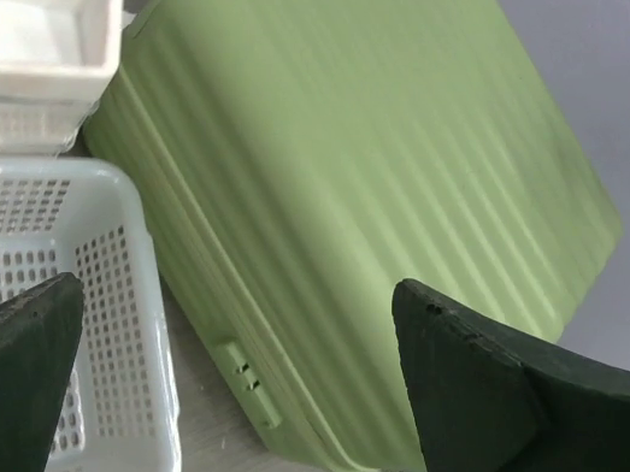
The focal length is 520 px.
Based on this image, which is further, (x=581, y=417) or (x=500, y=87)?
(x=500, y=87)

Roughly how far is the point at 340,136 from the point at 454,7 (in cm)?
23.9

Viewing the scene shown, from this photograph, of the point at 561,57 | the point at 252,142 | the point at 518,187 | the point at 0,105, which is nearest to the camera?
the point at 0,105

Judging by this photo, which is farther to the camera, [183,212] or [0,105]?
[183,212]

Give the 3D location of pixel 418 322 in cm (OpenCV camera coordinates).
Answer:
(2.4, 2.1, 13.0)

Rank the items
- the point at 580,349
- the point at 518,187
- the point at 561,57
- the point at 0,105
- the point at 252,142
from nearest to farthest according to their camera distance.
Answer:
the point at 0,105
the point at 252,142
the point at 518,187
the point at 561,57
the point at 580,349

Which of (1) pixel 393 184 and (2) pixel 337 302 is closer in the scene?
(2) pixel 337 302

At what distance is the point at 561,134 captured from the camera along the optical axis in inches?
22.08

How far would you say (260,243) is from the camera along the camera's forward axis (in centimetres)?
36.5

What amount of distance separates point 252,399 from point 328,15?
0.32 meters

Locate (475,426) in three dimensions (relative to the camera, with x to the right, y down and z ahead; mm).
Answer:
(29, 35, 101)

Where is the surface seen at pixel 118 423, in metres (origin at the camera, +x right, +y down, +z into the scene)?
(-0.157, 0.150, 0.402)

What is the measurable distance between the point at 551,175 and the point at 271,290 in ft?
1.00

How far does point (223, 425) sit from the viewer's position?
512 mm

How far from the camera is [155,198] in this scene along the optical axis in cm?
41.1

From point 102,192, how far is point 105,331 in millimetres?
117

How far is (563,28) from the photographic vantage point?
807 mm

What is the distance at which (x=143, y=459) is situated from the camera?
37.6 centimetres

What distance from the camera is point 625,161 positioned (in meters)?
0.79

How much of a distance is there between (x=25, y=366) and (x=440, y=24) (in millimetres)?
469

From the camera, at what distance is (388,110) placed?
39.8cm

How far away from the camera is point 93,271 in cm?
42.3

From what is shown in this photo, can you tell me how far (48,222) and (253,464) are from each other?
12.19 inches
